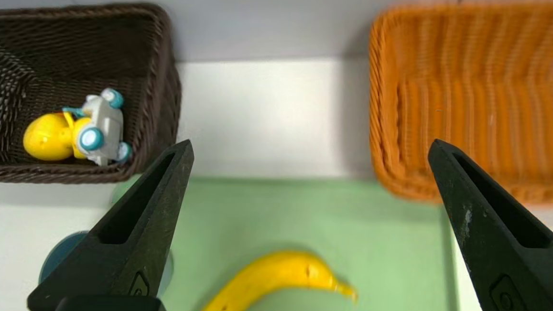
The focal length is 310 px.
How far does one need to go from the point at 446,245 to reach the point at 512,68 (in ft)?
0.70

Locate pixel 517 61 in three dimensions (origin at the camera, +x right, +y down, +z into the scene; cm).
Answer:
(26.4, -10.3, 33.4)

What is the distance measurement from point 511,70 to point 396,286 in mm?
272

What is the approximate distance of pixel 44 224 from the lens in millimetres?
391

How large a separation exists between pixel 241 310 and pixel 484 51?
0.37m

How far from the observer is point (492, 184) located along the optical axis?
0.292ft

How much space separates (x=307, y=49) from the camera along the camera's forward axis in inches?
15.61

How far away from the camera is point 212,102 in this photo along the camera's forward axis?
418 millimetres

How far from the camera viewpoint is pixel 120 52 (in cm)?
39.7

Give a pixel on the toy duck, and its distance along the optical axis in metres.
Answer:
(70, 132), 0.359 metres

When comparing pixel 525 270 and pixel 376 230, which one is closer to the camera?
pixel 525 270

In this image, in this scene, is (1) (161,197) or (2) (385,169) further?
(2) (385,169)

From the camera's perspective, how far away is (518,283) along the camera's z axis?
0.07m

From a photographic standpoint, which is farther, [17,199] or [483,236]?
[17,199]

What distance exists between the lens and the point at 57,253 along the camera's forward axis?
0.26 meters

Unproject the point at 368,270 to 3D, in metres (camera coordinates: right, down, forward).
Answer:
(0.094, 0.118, 0.311)

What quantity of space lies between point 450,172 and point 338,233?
24.1 cm

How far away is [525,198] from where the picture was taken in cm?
27.0
